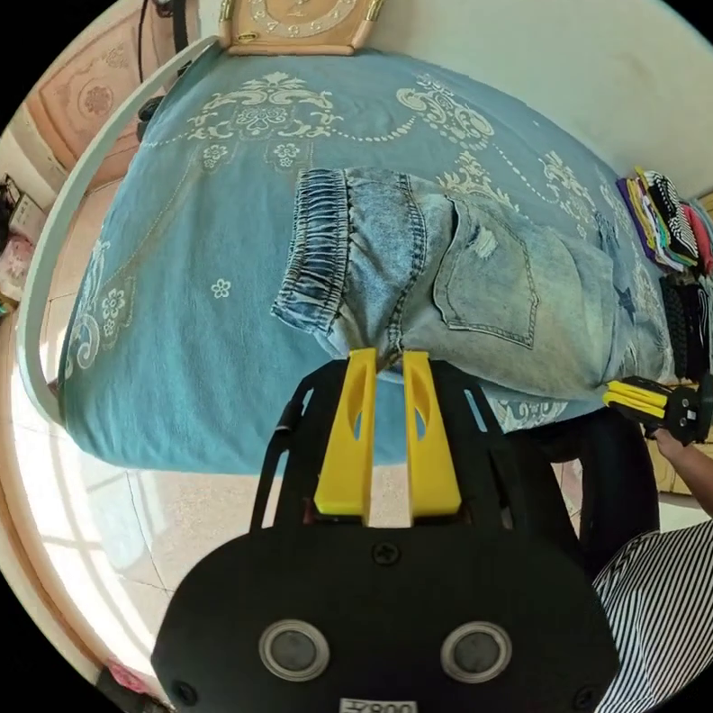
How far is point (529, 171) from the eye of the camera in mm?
455

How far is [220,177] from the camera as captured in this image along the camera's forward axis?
1.022ft

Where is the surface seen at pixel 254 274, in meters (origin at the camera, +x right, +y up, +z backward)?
(-0.129, 0.102, -0.298)

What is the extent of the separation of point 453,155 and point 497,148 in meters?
0.18

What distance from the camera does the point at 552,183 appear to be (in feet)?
1.54

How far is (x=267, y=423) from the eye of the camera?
27.5 cm

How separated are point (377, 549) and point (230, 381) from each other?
0.887 ft

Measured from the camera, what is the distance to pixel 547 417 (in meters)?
0.33

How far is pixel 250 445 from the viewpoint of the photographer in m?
0.27

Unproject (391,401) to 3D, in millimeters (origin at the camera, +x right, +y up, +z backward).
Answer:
(40, -51, -290)

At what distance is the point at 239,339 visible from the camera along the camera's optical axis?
28.3 cm

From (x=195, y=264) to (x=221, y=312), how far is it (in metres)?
0.08

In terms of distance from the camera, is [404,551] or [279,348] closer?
[404,551]

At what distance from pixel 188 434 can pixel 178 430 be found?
0.046 feet

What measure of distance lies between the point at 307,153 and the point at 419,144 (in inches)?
8.84

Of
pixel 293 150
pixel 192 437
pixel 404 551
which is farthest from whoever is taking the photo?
pixel 293 150

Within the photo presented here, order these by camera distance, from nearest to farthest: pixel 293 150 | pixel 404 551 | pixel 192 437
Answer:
pixel 404 551 → pixel 192 437 → pixel 293 150

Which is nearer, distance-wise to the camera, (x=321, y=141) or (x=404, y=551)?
(x=404, y=551)

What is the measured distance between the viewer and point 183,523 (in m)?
0.70

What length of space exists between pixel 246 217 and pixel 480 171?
0.47 meters

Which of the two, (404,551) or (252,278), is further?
(252,278)

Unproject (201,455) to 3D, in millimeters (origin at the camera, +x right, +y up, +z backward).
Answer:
(-185, -112, -257)

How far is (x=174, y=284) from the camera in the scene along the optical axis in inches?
10.90
